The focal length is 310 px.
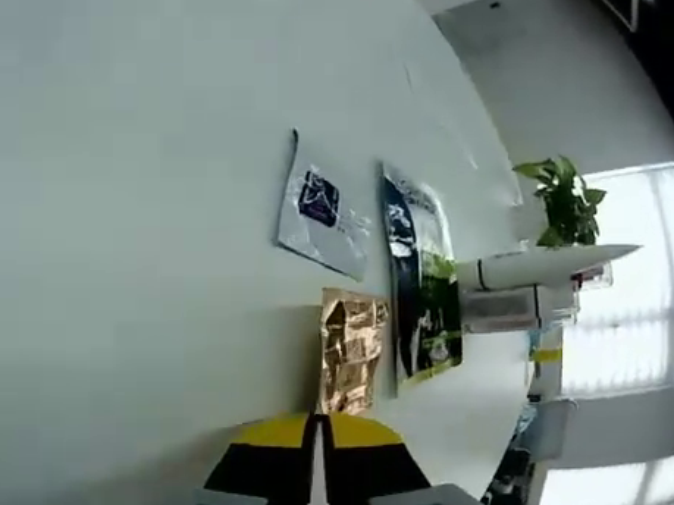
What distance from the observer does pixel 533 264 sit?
0.713 feet

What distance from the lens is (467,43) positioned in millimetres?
2323

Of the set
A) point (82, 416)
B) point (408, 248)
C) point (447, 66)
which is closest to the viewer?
point (82, 416)

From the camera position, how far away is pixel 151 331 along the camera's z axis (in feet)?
0.27

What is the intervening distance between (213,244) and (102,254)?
0.04 metres

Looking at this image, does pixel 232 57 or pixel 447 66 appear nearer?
pixel 232 57

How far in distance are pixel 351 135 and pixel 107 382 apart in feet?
0.60

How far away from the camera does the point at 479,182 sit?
499 mm

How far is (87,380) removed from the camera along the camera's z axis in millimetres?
62

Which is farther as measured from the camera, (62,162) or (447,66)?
(447,66)

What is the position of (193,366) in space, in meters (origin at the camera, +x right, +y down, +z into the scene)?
(-0.047, 0.038, 0.090)

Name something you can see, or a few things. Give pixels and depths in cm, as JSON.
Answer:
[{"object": "gold sachet", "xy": [350, 347], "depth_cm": 13.1}]

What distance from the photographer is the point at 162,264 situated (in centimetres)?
8.8

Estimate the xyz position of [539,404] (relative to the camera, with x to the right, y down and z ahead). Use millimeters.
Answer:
(1301, 921, 1475)

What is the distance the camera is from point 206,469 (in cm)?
8.3

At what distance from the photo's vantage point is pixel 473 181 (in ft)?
1.50

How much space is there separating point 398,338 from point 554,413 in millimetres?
2037

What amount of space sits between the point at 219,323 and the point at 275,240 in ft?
0.14
